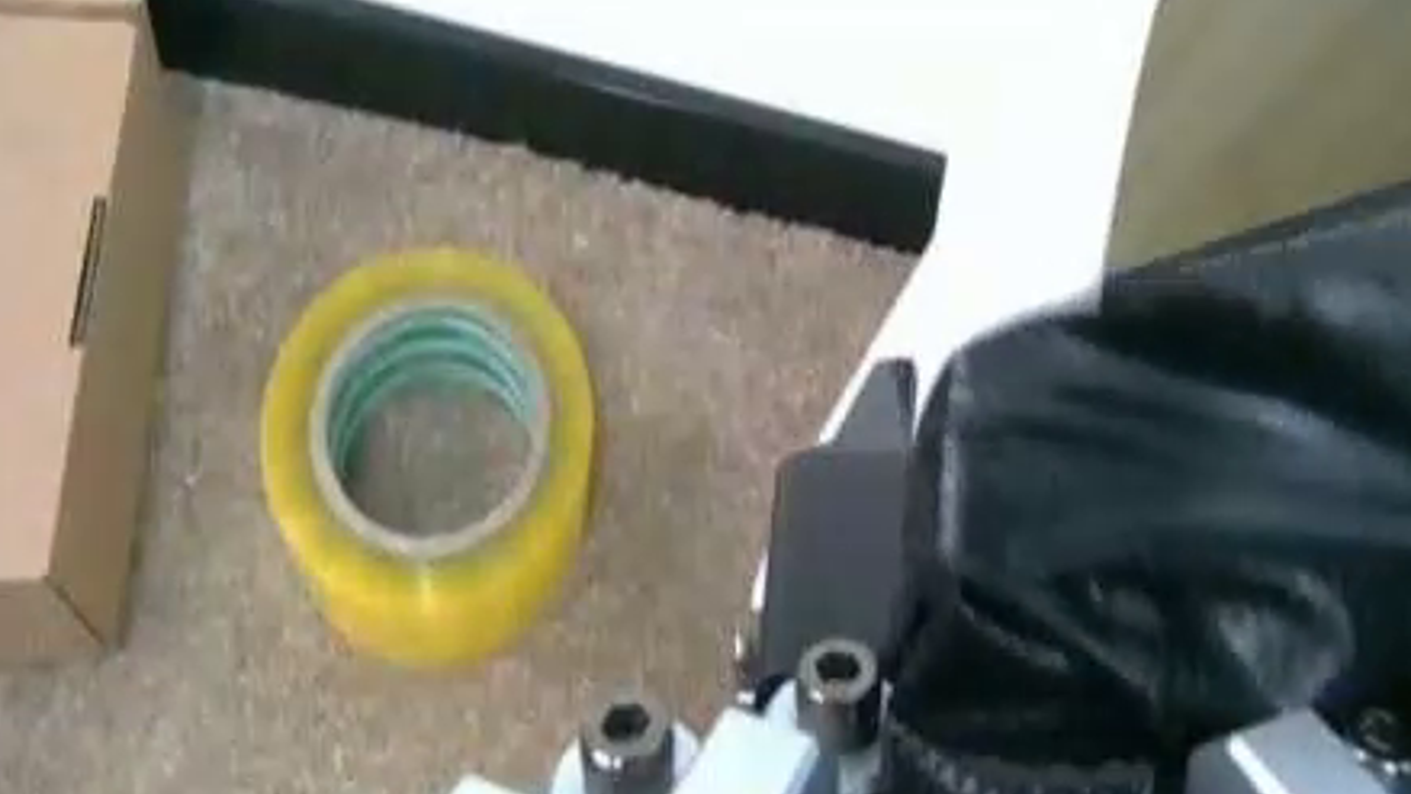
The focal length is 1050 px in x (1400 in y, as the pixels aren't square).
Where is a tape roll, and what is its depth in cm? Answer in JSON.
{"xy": [429, 316], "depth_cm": 42.5}
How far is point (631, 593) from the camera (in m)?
0.44
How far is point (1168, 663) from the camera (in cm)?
9.1
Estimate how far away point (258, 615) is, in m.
0.40
